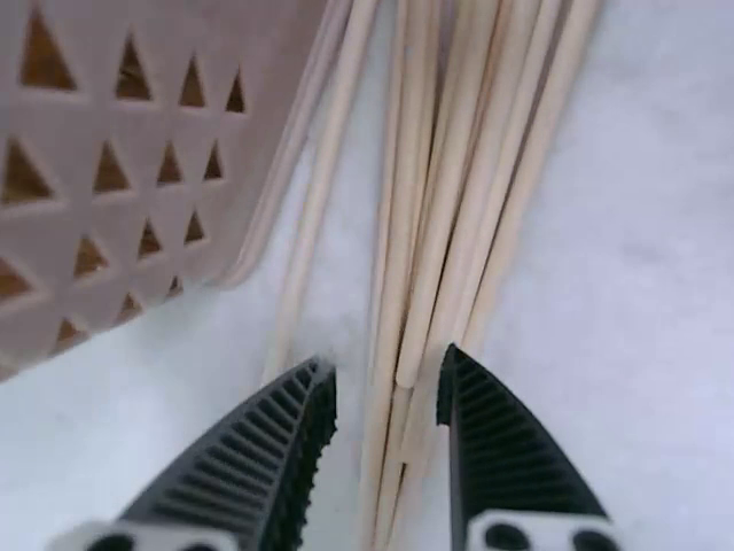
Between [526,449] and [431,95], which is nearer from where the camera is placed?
[526,449]

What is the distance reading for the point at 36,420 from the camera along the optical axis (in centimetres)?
22.1

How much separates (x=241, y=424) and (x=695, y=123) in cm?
12.2

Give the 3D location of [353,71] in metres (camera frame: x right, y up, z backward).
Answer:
(-0.004, 0.056, -0.140)

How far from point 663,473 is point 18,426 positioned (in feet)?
0.798

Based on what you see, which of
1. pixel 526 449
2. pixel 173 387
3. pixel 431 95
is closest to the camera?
pixel 526 449

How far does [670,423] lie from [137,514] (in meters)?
0.131

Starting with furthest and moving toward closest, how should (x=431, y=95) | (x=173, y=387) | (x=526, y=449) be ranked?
(x=173, y=387)
(x=431, y=95)
(x=526, y=449)

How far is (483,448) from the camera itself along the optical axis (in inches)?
3.88

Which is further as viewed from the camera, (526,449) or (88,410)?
(88,410)

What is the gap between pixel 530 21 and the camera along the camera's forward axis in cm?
12.5

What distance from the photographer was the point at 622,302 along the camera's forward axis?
0.137 metres

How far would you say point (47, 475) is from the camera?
228 mm

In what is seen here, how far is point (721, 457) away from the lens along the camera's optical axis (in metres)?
0.137

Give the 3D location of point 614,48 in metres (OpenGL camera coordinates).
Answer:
(0.058, 0.054, -0.123)

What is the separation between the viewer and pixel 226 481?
3.56 inches

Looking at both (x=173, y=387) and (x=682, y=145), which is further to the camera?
(x=173, y=387)

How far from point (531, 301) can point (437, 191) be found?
4.0 cm

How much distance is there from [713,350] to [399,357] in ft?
0.269

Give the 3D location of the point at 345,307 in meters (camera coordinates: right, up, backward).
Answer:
(-0.007, -0.009, -0.163)

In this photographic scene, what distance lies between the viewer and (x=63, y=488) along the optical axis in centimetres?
22.7

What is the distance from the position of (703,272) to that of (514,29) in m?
0.076

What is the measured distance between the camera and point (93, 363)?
0.202 m
